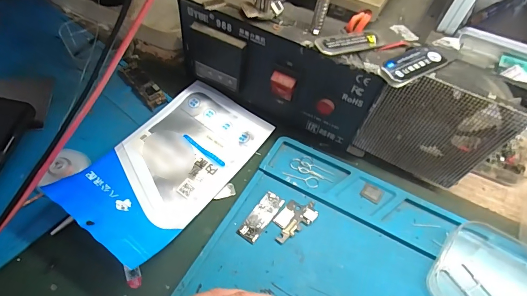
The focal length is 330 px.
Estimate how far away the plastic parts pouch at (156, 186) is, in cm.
25.9
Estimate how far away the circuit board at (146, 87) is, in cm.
31.2
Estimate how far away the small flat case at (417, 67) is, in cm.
20.1
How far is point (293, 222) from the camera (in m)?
0.245
